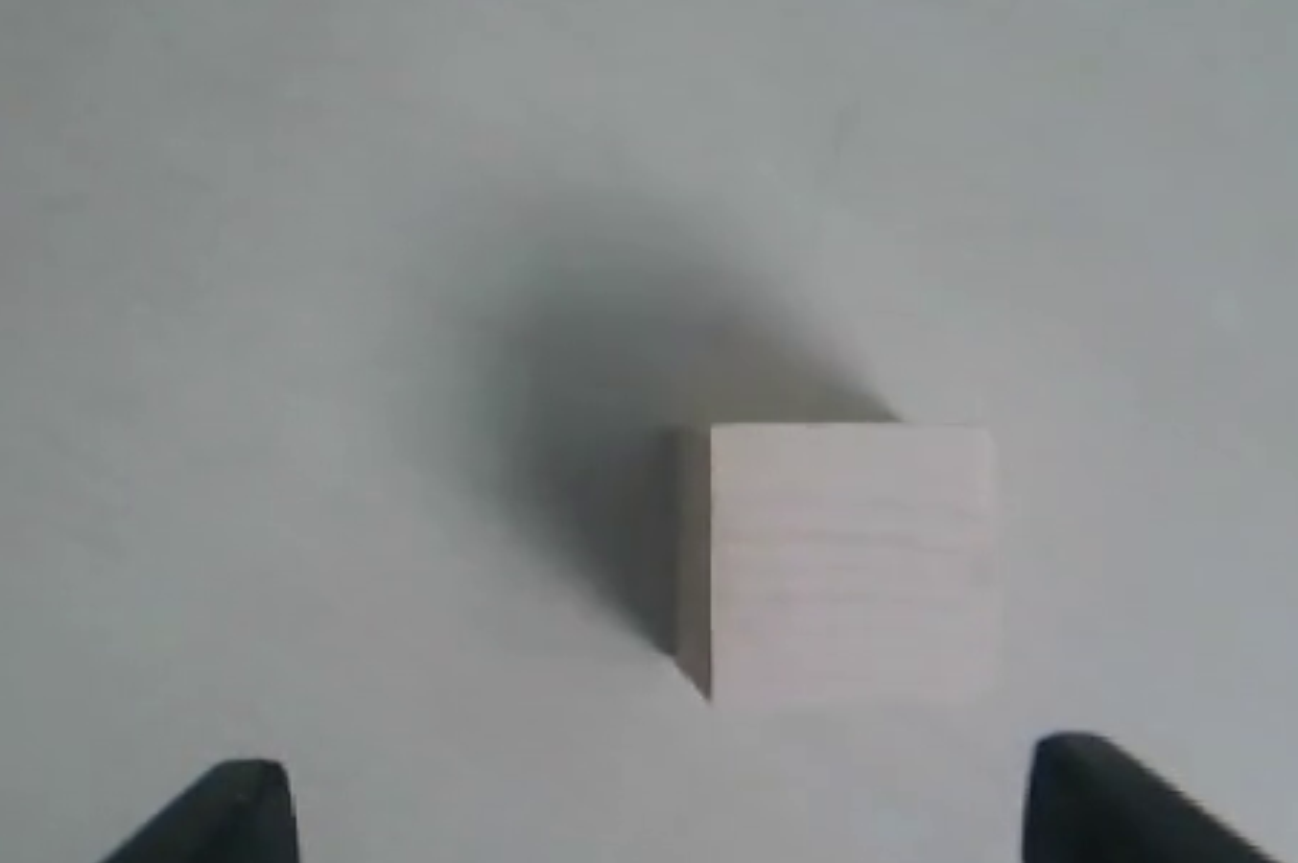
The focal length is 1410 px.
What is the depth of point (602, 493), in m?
0.230
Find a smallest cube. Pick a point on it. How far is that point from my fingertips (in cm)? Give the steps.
Where the fingertips would meet: pixel (655, 857), depth ~ 12.0 cm
Smallest cube: pixel (836, 542), depth ~ 19.0 cm
Forward = object depth - fingertip depth = 19.0 - 12.0 = 7.0 cm
Right of the fingertips ~ 2.5 cm
Down from the fingertips ~ -2.3 cm
Total distance = sqrt(forward**2 + right**2 + down**2) = sqrt(7.0**2 + 2.5**2 + (-2.3)**2) = 7.8 cm
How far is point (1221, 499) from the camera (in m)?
0.241
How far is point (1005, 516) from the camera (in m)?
0.237
